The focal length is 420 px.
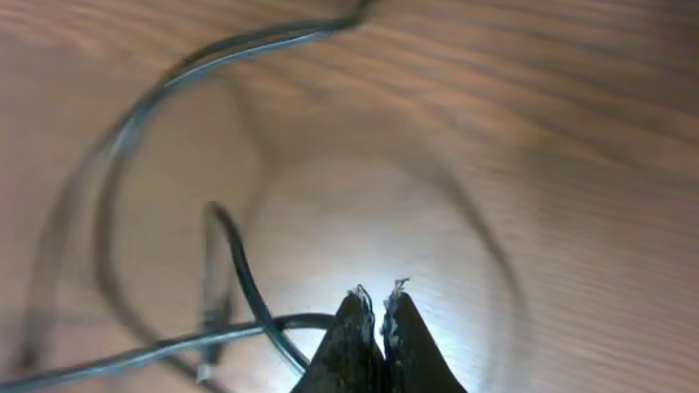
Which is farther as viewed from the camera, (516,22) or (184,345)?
(184,345)

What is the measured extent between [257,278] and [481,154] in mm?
155

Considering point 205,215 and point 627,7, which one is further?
point 205,215

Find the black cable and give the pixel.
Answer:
(256,40)

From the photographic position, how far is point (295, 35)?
0.887 ft

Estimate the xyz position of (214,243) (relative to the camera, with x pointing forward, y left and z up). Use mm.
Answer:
(279, 87, -30)

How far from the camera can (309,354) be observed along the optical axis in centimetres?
25.4

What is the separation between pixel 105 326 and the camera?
0.988ft

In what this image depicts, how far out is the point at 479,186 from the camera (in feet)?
0.754

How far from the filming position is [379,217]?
246mm

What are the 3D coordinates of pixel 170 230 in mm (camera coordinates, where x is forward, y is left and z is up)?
(290, 120, -23)

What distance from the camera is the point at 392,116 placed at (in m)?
0.247

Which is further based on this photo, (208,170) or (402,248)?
(208,170)

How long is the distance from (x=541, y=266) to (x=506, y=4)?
14.7cm

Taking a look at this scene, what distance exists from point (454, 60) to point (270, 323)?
19.2 centimetres

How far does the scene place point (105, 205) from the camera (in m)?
0.308

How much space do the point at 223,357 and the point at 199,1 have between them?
241 millimetres

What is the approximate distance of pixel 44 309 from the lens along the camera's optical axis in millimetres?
319
